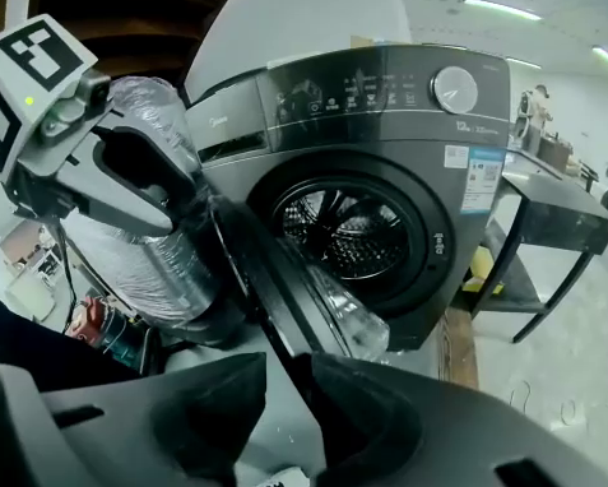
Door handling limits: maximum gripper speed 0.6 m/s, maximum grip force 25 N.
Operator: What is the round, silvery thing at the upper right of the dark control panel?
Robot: It is the control knob of the washing machine.
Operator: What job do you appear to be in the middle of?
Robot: I seem to be opening or closing the door of a front-loading washing machine.
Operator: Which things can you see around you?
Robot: I can see a washing machine, gripper jaws, a plastic-wrapped cylinder, a dark table, ceiling lights and a person in the background.
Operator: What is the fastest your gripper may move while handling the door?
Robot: My gripper may move at no more than 0.6 m/s.
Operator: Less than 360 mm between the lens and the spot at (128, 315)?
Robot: No.
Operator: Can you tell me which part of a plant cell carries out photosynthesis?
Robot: The chloroplast
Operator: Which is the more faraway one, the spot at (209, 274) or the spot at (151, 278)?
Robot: The spot at (209, 274).
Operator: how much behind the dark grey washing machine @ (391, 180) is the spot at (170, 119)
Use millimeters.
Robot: 216 mm.
